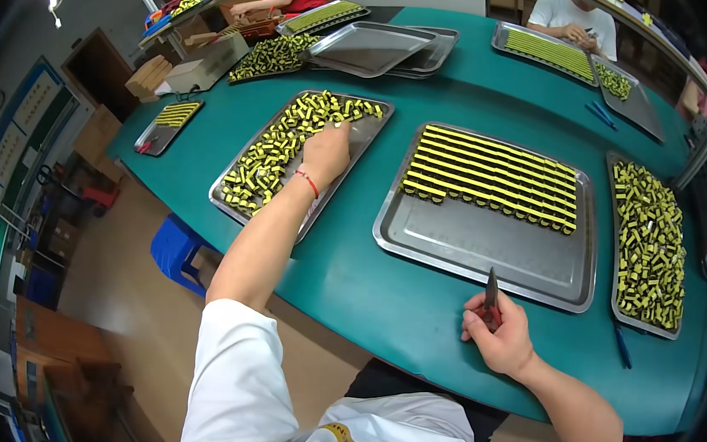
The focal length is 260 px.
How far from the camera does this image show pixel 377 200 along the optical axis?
44.9cm

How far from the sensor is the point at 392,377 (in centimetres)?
44.9

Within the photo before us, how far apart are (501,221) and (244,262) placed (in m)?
0.39

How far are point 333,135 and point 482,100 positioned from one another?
0.44 meters

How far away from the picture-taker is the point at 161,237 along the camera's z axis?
1.01m

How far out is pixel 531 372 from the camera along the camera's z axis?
0.22 meters

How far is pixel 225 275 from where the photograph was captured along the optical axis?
0.28 metres

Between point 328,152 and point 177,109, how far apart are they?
885 mm

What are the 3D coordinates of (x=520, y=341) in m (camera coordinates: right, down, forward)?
(0.197, 0.142, 0.237)

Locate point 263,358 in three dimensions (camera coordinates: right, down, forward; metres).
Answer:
(-0.091, 0.140, 0.227)

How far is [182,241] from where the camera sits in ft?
3.14

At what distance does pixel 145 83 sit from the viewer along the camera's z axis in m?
0.94

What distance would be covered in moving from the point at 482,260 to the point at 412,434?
0.30 m

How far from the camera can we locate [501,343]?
241 mm

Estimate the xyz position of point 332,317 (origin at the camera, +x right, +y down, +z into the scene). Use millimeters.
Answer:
(-30, 140, 361)

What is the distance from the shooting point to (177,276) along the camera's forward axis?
36.78 inches

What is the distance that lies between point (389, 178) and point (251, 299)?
0.32 metres
